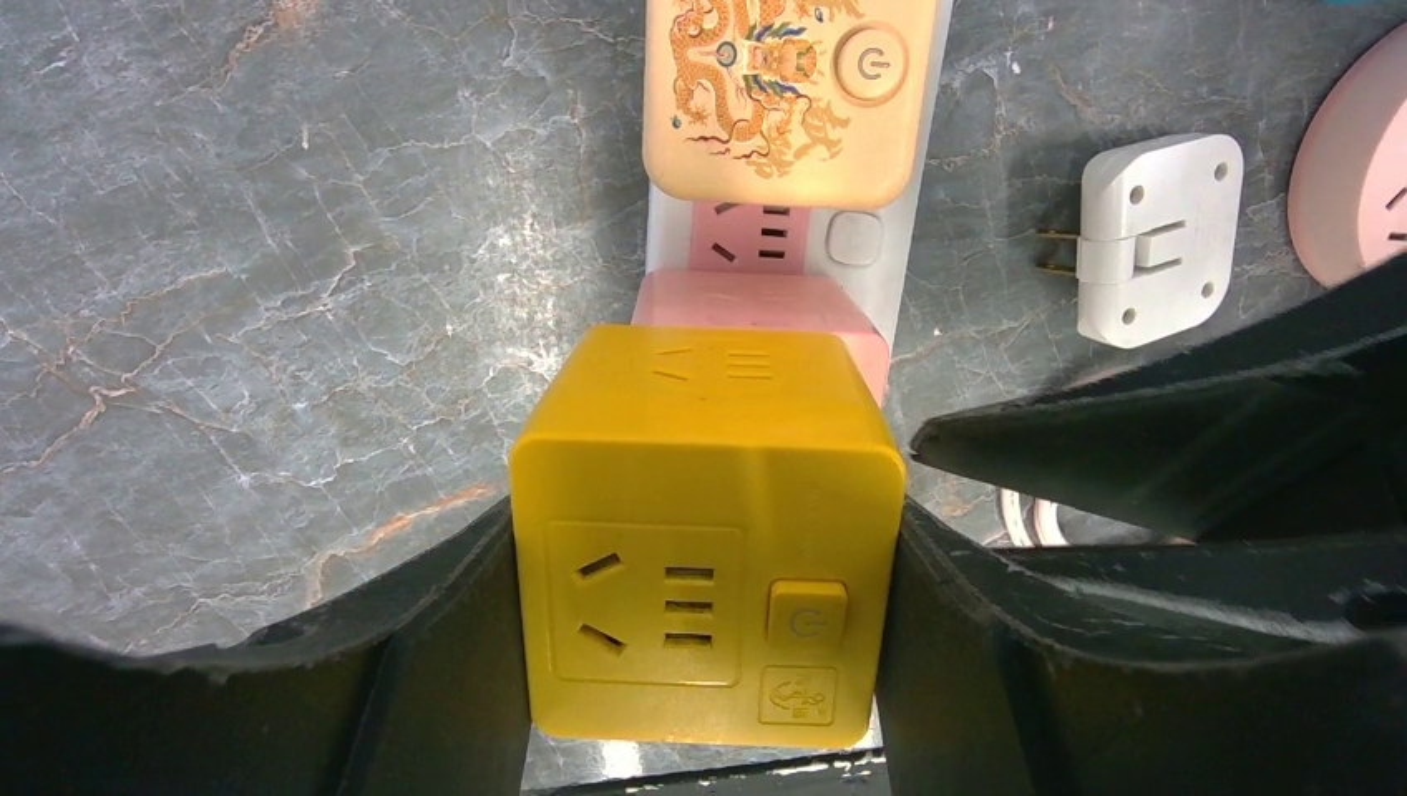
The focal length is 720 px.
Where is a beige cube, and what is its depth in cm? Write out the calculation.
Location: (787, 92)
Opposite edges: (646, 105), (923, 105)
Apparent size = 923 − 646 = 277 px
Physical size ≈ 5.5 cm
Distance = focal length × physical size / apparent size = 720 × 5.5 / 277 = 14.3 cm
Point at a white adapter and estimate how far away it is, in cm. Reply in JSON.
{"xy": [1157, 237], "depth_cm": 23.0}
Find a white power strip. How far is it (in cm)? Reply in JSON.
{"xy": [853, 241], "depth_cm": 21.1}
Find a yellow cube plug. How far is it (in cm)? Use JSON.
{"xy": [704, 566], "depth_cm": 11.0}
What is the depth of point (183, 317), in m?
0.239
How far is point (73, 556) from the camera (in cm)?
27.1
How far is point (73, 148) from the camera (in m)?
0.216
